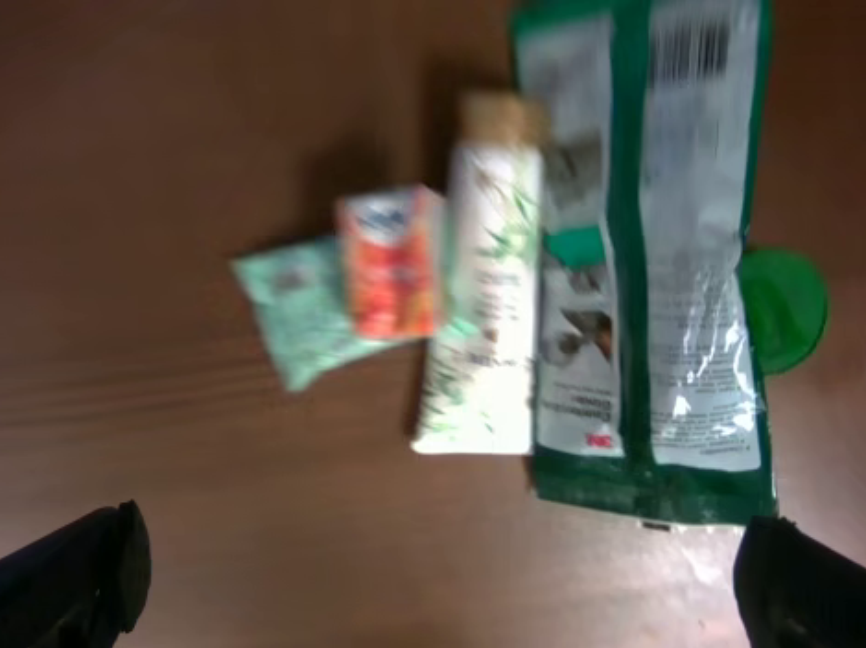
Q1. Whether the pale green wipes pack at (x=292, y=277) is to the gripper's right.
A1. Nope

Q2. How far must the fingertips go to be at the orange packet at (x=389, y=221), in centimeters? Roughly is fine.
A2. 23 centimeters

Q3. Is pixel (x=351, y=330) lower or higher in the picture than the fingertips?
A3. Higher

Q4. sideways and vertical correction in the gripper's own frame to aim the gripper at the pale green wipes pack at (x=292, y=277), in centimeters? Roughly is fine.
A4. Left 8 centimeters / down 4 centimeters

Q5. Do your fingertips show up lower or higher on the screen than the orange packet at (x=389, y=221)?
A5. Lower

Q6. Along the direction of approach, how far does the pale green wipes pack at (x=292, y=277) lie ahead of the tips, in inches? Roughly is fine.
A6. 10 inches

